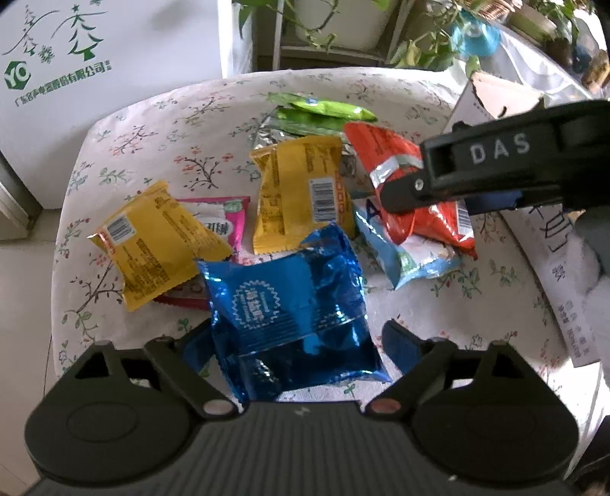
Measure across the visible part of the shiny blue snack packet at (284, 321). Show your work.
Real size ~ 6.6 cm
Opposite edges: (213, 340), (364, 301)
Size in pixels = sqrt((364 - 213)**2 + (340 - 301)**2) = 156 px
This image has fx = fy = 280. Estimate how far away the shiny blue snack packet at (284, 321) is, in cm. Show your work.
Distance = focal length * real size / size in pixels = 280 * 6.6 / 156 = 11.8 cm
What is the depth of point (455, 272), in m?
0.187
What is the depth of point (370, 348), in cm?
11.7
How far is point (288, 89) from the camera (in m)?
0.299
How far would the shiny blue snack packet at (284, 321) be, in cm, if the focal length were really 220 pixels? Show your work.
Distance = focal length * real size / size in pixels = 220 * 6.6 / 156 = 9.3 cm
